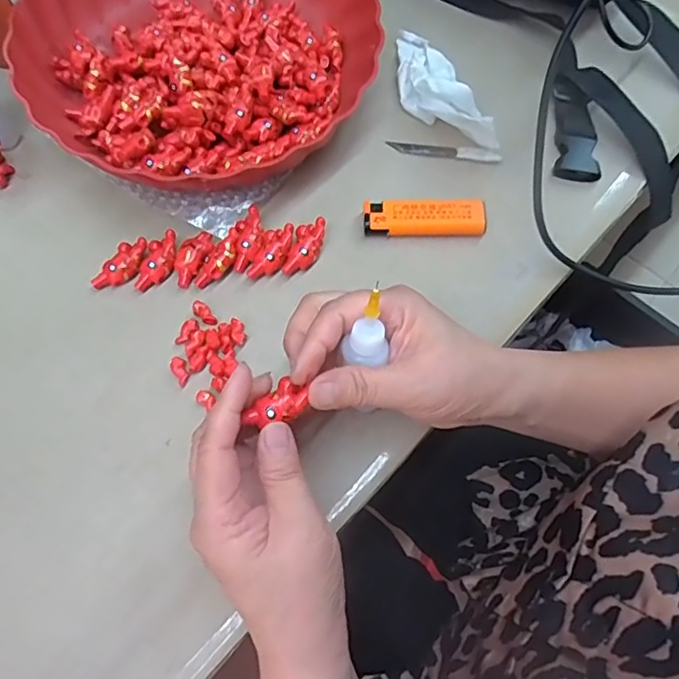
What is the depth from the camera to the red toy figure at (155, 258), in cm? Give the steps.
Edge pixels: (170, 229), (145, 291)
Actual size parallel to the image plane ~ 4.3 cm
Size in the image = sqrt((170 - 145)**2 + (291 - 229)**2) = 67 px
Focal length ~ 560 px
Distance from the camera = focal length * actual size / size in the image = 560 * 4.3 / 67 = 35.9 cm
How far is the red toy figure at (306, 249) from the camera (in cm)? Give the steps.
Edge pixels: (317, 217), (296, 272)
Actual size parallel to the image plane ~ 3.8 cm
Size in the image = sqrt((317 - 296)**2 + (272 - 217)**2) = 59 px
Distance from the camera = focal length * actual size / size in the image = 560 * 3.8 / 59 = 36.1 cm
